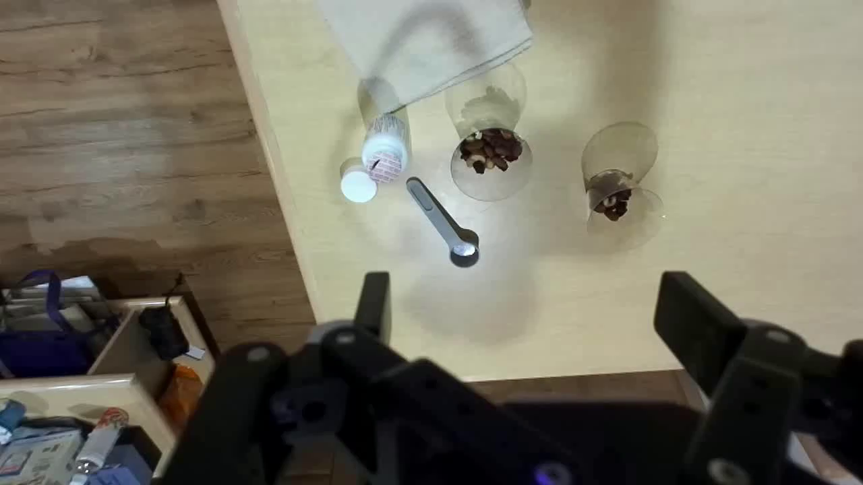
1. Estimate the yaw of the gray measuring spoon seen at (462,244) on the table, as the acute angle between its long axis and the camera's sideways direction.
61 deg.
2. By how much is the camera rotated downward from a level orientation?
54 deg.
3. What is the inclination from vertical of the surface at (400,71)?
86 deg.
